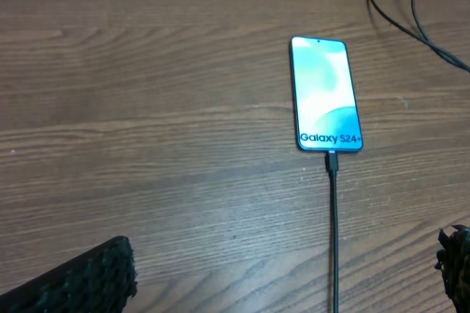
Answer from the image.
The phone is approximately 74 mm in width.
